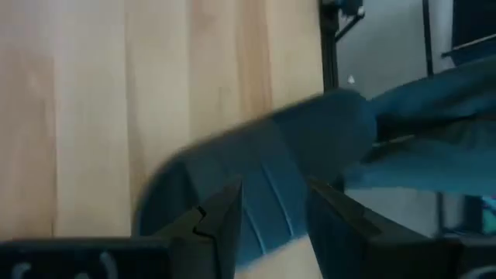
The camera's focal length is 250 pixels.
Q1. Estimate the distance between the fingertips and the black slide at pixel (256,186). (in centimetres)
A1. 8.1 centimetres.

